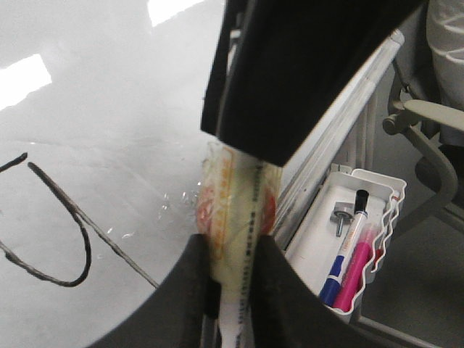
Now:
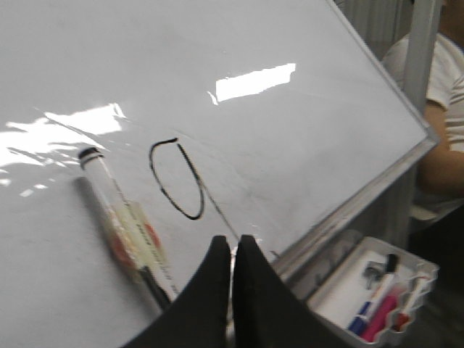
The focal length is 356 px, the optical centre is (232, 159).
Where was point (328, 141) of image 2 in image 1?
hidden
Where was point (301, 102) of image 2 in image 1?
hidden
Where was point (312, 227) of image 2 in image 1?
hidden
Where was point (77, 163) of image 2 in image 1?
out of view
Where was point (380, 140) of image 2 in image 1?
hidden
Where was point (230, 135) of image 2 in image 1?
[122, 120]
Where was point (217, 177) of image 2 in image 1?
[108, 197]
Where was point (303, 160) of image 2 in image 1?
hidden
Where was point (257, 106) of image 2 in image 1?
[160, 61]
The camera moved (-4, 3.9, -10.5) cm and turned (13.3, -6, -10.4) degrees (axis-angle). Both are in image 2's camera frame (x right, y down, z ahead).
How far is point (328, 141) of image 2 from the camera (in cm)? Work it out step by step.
In image 1: hidden, so can't triangulate
Depth by eye ≈ 40.1 cm
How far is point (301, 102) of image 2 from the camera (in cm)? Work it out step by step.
In image 1: hidden, so can't triangulate
Depth by eye ≈ 40.8 cm
